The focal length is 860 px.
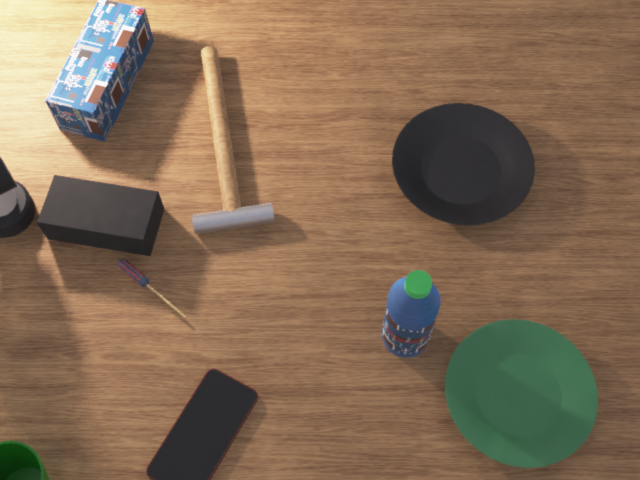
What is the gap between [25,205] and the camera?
1.169 metres

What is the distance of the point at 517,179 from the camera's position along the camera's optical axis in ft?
3.958

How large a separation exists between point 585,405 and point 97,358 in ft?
2.032

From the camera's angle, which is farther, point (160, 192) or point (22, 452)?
point (160, 192)

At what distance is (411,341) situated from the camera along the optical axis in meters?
1.051

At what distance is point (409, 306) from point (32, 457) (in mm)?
475

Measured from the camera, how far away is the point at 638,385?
1090 mm

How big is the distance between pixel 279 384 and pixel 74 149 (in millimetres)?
465

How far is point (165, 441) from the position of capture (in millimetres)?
1054

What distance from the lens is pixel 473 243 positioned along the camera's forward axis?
1.179 meters

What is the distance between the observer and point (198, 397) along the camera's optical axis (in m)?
1.078

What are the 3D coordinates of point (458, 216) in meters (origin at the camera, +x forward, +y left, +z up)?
(1.179, -0.190, 0.032)

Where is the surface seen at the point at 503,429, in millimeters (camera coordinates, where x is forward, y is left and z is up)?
(1063, -227, -234)

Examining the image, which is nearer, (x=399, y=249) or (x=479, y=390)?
(x=479, y=390)

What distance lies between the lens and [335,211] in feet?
3.942

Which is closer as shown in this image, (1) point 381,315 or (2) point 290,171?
(1) point 381,315

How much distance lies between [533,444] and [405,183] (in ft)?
1.271
